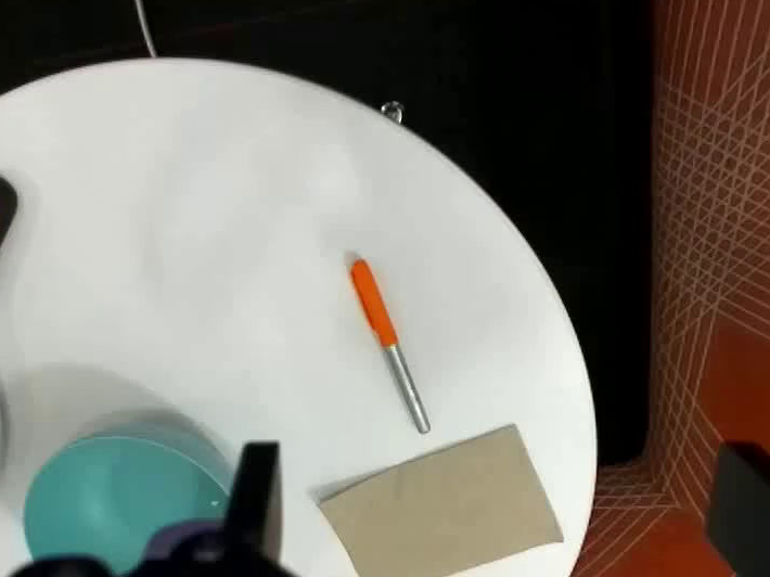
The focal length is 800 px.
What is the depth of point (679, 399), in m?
0.92
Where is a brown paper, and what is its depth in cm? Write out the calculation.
Pixel: (445, 515)
Opposite edges: (343, 544), (540, 482)
Size in the image = √((540 − 343)² + (544 − 482)²) = 207 px
Actual size ≈ 16.6 cm
Depth = focal length × actual size / size in the image = 800 × 16.6 / 207 = 64.2 cm
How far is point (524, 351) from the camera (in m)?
0.57
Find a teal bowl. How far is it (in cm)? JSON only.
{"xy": [104, 495], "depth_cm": 64.1}
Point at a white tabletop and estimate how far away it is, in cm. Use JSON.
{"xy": [217, 193], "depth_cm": 54.1}
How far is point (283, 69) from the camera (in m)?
1.20
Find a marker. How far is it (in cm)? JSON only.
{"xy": [388, 341], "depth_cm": 57.1}
